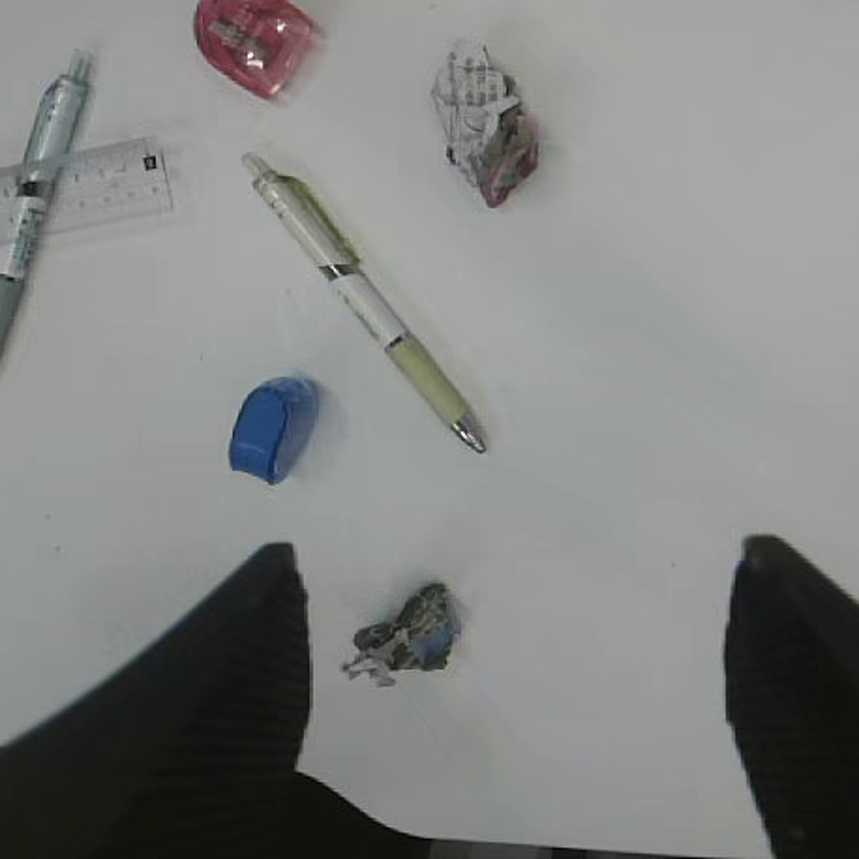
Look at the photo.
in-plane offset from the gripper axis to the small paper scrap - Left: 4 centimetres, down: 16 centimetres
